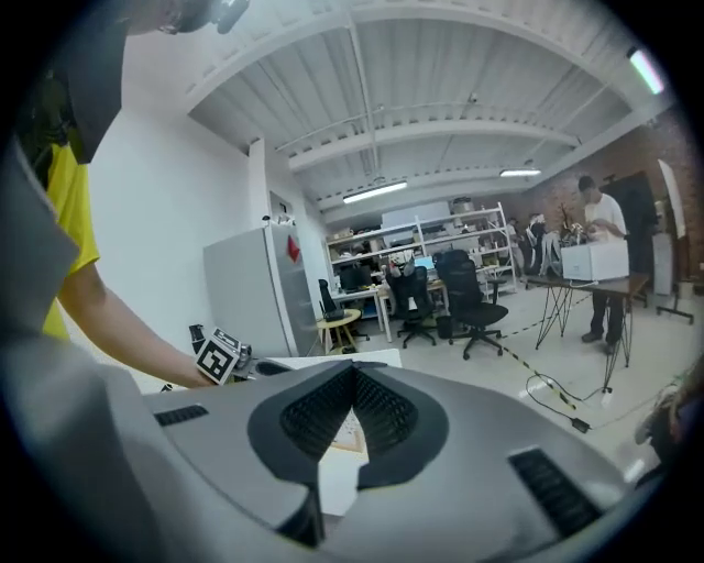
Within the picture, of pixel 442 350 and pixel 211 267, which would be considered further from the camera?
pixel 442 350

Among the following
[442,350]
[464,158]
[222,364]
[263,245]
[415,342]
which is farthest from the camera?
[464,158]

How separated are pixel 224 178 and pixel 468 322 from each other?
273.3 centimetres

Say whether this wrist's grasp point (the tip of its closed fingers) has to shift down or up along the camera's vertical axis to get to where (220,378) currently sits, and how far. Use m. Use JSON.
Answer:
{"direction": "down", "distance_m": 0.113}

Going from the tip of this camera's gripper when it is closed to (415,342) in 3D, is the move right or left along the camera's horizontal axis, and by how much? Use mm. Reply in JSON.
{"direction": "right", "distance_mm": 846}

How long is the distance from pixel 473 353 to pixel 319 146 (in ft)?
10.440

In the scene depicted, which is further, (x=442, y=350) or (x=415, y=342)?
(x=415, y=342)

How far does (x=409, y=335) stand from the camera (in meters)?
2.112

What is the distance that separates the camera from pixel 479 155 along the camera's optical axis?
91.07 inches

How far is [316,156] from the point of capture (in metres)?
1.937

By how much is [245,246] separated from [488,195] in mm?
5056

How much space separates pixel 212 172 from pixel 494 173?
16.223ft

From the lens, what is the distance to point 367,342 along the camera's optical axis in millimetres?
2438

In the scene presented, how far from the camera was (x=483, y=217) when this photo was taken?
3.160 meters

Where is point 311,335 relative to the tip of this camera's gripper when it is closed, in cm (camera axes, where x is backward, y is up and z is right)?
(-107.4, -38.5, -30.2)

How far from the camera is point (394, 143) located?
205.5cm

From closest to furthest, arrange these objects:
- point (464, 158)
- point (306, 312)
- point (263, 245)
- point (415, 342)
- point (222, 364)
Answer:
1. point (222, 364)
2. point (263, 245)
3. point (306, 312)
4. point (415, 342)
5. point (464, 158)

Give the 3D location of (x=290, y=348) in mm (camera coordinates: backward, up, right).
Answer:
(-888, -411, -361)

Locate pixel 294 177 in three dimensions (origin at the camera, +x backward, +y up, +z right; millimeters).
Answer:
(-2333, 1585, -938)

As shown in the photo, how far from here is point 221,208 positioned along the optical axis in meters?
1.161

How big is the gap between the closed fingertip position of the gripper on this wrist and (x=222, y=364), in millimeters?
249

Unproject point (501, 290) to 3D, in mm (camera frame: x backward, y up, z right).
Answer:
(-2876, -294, 3172)

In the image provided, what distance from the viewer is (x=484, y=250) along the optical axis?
2.871 meters

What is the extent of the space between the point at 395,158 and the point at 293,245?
8.251 ft

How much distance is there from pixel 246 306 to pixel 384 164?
300.7 centimetres

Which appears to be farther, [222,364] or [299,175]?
[299,175]

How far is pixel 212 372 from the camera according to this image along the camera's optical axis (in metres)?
0.203
